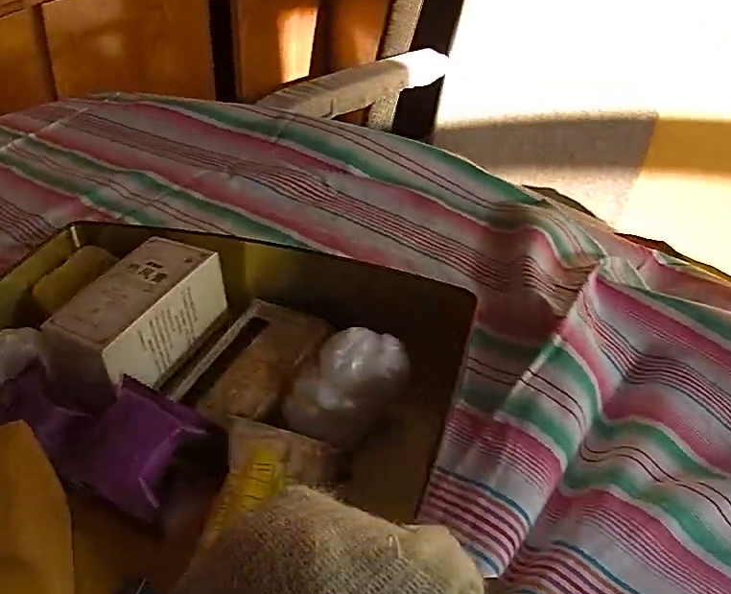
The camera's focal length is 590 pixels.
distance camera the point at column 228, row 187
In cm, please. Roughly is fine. 51
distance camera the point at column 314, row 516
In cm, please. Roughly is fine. 10
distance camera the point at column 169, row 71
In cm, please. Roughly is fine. 111
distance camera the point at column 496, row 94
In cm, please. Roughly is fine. 97
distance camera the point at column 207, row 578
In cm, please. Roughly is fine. 10
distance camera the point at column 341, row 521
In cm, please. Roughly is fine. 10
